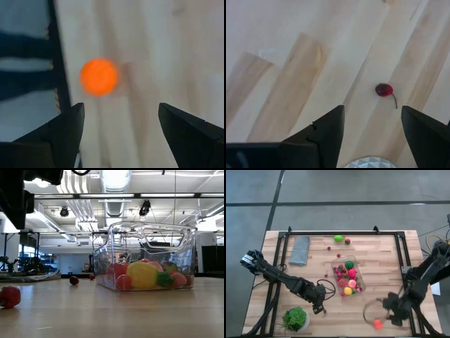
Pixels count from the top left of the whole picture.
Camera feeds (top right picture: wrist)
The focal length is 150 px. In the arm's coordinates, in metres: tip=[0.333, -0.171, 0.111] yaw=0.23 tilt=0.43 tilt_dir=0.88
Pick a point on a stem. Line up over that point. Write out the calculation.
Stem: pixel (396, 102)
Going straight down, the gripper lands at: (342, 93)
Error right in the image: about 0.081 m
Error up in the image: about -0.017 m
Image right, in the arm's axes = (cos(yaw), sin(yaw)) = (cos(0.23), sin(0.23)) = (0.974, 0.228)
Image up, in the arm's axes = (-sin(yaw), cos(yaw)) = (-0.228, 0.974)
Move = error right * image right + error up * image up = 0.081 * (0.974, 0.228) + (-0.017) * (-0.228, 0.974) = (0.083, 0.002) m
New position = tip + move = (0.333, -0.171) + (0.083, 0.002) = (0.416, -0.169) m
Length of the move = sqrt(0.083^2 + 0.002^2) = 0.083 m
Lined up to begin with (within 0.02 m)? 0.083 >= 0.02, so no
